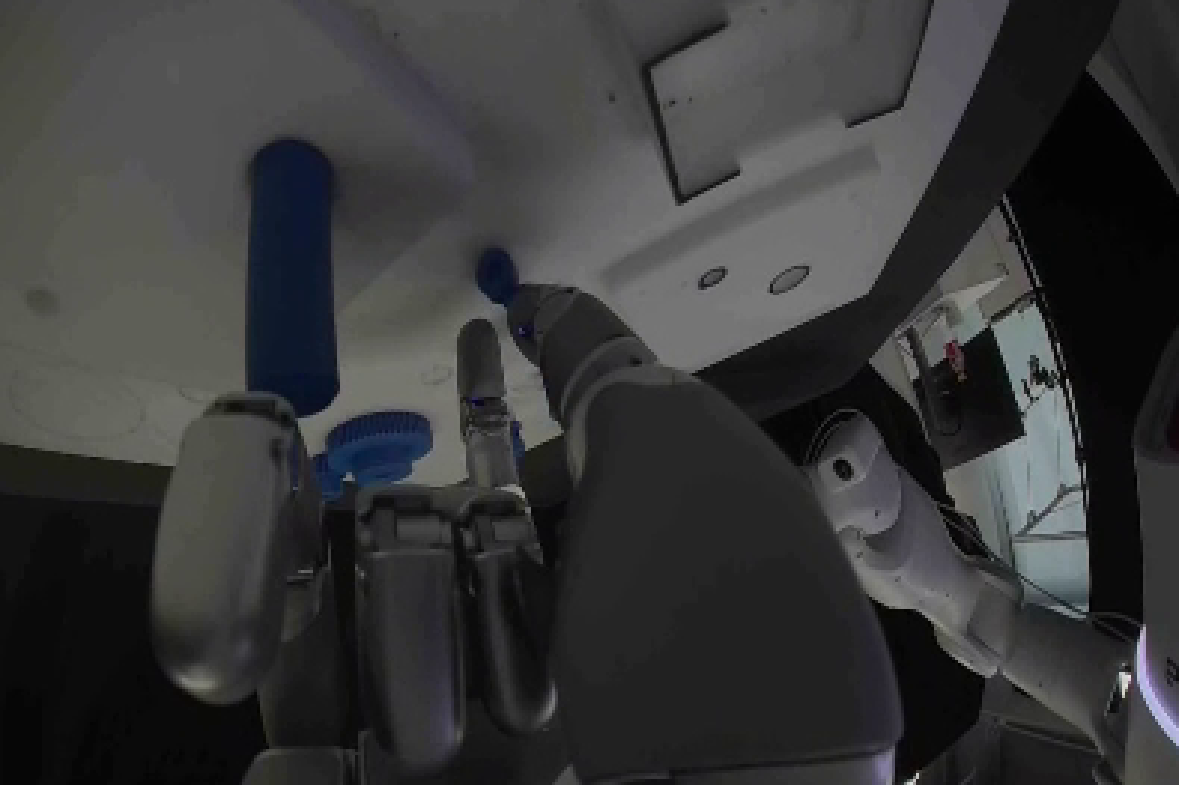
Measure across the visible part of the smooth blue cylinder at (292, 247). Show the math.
Real size: about 3.9 cm
Edge pixels: (292, 141), (292, 407)
Apparent size = 407 - 141 = 266 px
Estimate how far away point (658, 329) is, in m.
0.194
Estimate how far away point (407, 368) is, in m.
0.166
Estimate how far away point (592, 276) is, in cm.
14.6
